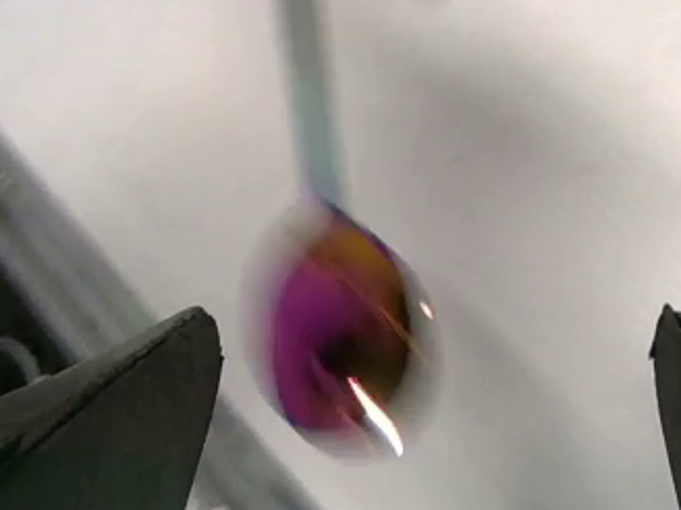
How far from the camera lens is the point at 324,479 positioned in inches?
15.46

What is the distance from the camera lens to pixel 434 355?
363mm

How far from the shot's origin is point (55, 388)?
0.358 ft

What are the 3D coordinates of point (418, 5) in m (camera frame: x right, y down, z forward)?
(0.037, -0.117, 0.378)

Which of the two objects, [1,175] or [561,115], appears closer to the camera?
[561,115]

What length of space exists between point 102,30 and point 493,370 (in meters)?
0.308

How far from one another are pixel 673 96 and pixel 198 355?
0.795 feet

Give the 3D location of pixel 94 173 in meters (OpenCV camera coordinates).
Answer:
(-0.139, -0.047, 0.492)

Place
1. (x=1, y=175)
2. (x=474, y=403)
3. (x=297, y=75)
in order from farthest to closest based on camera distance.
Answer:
(x=1, y=175) > (x=297, y=75) > (x=474, y=403)

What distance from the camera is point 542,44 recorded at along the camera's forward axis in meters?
0.342

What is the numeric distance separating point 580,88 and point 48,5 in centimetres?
34.4

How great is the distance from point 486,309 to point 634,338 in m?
0.066

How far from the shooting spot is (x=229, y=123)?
43.8 centimetres

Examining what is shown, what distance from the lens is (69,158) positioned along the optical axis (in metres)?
0.503

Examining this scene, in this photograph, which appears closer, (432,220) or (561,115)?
(561,115)

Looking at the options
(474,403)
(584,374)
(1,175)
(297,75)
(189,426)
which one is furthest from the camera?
(1,175)

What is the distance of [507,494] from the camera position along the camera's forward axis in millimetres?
341

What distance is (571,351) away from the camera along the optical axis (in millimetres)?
328

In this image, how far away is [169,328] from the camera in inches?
5.37

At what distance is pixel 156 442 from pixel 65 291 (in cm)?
39.6

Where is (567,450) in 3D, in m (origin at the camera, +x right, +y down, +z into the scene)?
(0.094, 0.081, 0.327)

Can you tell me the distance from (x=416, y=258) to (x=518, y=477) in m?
0.107

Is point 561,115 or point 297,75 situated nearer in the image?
point 561,115
